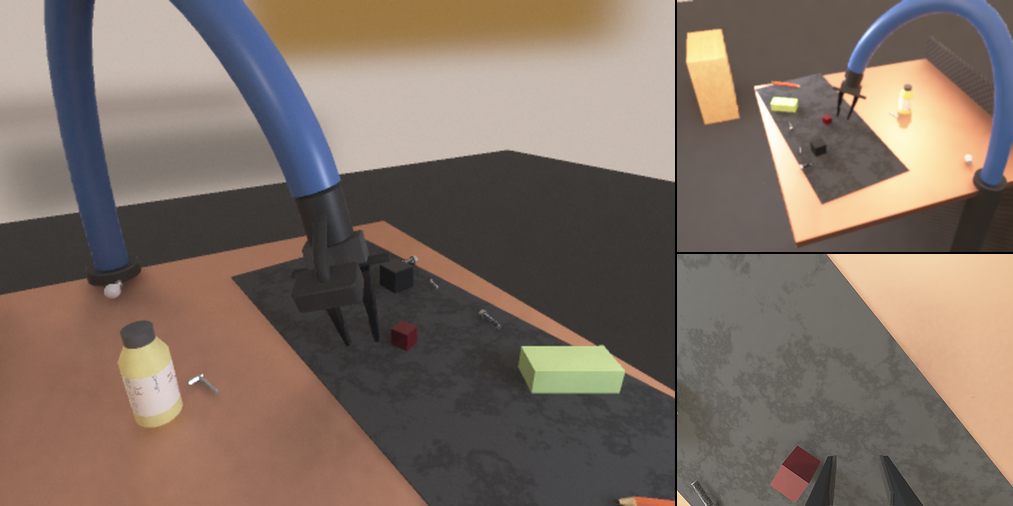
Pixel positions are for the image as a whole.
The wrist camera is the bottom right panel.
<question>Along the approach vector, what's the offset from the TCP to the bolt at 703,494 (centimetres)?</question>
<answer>4.5 cm</answer>
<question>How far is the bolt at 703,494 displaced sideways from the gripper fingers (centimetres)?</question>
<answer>15.8 cm left</answer>
